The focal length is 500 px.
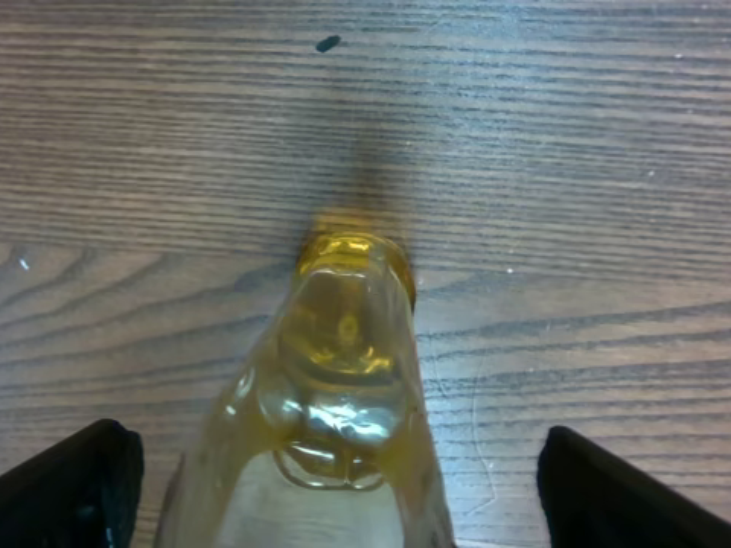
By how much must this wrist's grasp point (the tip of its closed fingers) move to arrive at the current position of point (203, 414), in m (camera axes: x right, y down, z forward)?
(-0.063, 0.027, 0.114)

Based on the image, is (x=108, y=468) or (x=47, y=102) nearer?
(x=108, y=468)

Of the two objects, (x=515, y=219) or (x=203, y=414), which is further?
(x=203, y=414)

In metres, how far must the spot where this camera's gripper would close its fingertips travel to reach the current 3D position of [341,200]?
0.107

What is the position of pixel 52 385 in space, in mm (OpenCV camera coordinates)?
(-139, 50, 209)

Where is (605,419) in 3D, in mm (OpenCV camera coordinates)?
(95, 58, 201)

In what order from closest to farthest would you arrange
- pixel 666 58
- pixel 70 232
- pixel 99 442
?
pixel 99 442 → pixel 666 58 → pixel 70 232

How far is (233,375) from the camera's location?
0.659ft

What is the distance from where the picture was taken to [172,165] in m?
0.182

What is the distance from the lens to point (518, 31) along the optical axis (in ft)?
0.545

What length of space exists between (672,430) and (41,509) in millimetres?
215

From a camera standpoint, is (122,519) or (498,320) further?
(498,320)

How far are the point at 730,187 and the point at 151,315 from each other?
21.9cm

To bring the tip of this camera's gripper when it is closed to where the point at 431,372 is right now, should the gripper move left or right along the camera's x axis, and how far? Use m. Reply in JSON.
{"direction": "right", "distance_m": 0.033}

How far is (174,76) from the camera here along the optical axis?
174 millimetres

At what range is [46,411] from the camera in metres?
0.212

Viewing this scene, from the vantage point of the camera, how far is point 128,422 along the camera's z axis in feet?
0.695

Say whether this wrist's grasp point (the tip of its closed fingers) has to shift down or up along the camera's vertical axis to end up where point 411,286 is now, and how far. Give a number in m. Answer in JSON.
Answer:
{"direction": "up", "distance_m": 0.029}

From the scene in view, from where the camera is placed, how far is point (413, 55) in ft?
0.555

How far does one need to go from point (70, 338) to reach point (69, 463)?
152mm

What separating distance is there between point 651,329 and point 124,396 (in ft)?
0.705

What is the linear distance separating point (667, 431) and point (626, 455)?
0.72 inches

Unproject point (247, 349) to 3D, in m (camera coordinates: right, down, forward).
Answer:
(-0.049, 0.031, 0.200)

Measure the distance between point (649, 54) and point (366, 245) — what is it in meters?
0.113

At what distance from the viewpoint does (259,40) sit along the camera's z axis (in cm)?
17.0

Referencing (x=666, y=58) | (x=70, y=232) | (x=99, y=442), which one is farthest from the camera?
(x=70, y=232)

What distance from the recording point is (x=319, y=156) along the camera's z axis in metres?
0.179
